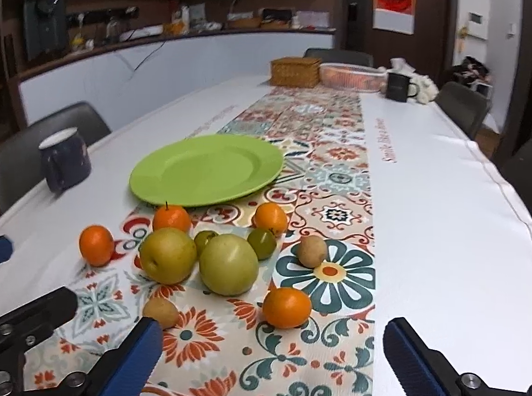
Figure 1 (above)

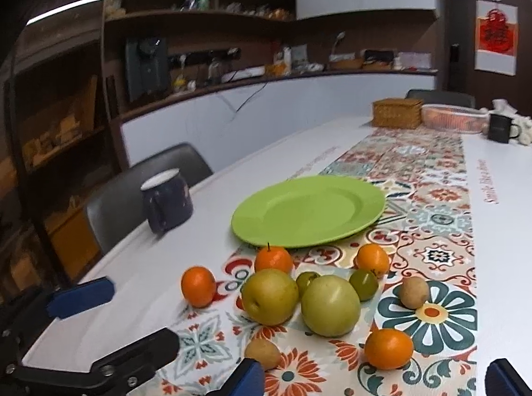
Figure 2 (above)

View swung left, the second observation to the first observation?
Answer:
no
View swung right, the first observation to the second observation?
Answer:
no
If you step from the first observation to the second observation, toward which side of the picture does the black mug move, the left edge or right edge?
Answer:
right edge
